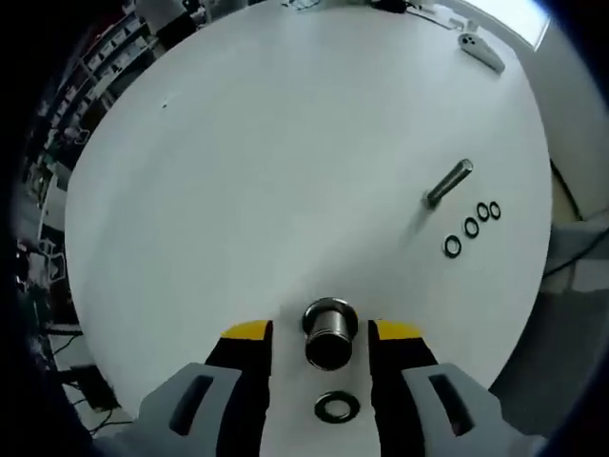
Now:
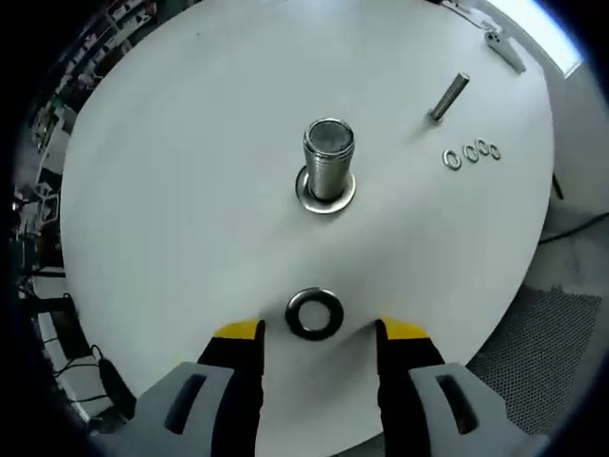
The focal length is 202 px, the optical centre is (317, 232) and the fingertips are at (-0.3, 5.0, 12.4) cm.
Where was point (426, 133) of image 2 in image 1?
[426, 221]
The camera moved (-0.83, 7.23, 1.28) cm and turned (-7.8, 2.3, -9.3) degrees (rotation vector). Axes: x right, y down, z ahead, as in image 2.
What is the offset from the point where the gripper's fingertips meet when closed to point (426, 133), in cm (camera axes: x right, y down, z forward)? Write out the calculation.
In image 1: (426, 221)
Lens distortion: too large to triangulate
Depth ≈ 14.3 cm
Right of the camera ≈ 9.6 cm
Down from the camera ≈ -8.7 cm
From the fingertips = (right, down, depth) − fingertips = (9.6, -8.7, 14.3) − (-0.3, 5.0, 12.4) = (9.9, -13.7, 1.9) cm
Would closing now pinch that exact spot? no
